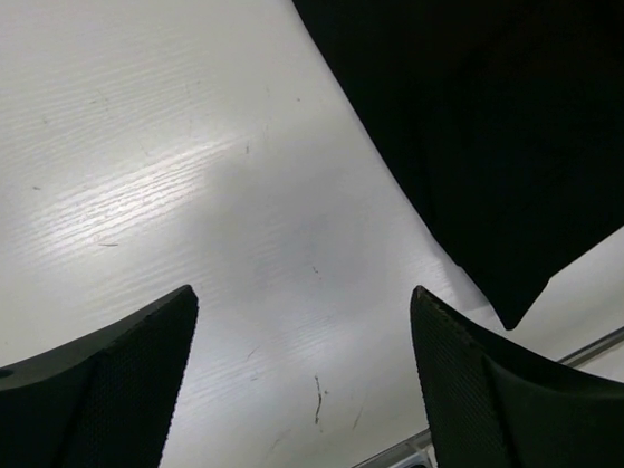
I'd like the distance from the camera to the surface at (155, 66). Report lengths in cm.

29.3 cm

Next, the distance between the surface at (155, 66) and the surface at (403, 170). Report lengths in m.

0.188 m

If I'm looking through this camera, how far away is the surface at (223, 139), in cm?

30.7 cm

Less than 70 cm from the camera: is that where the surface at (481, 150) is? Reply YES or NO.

YES

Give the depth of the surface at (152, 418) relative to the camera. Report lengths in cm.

11.2 cm

